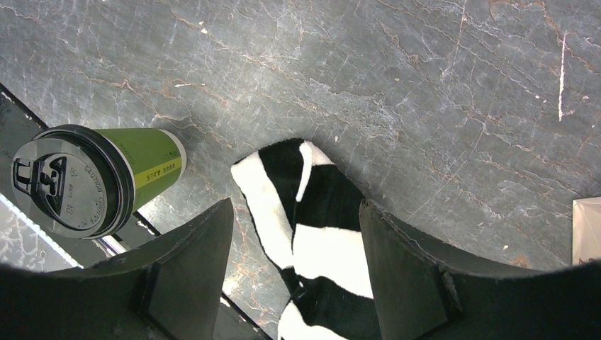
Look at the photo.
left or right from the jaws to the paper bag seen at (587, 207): Right
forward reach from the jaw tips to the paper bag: 0.054 metres
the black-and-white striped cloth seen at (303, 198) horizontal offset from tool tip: Right: 0.006 metres
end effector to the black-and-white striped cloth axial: 0.072 metres
